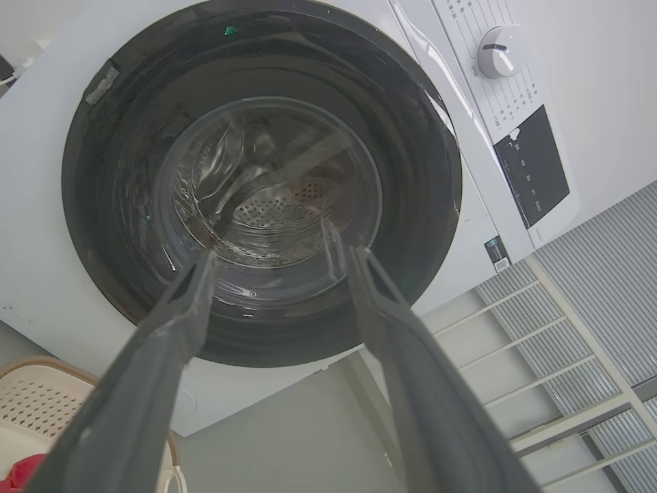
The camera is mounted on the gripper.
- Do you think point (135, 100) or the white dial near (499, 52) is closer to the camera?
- Should be point (135, 100).
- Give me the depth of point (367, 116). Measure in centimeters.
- It's about 38.9 cm away.
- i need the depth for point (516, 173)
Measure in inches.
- It's roughly 19.0 in from the lens.
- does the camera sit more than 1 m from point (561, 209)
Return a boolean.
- false
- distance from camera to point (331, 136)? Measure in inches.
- About 17.0 in from the camera.
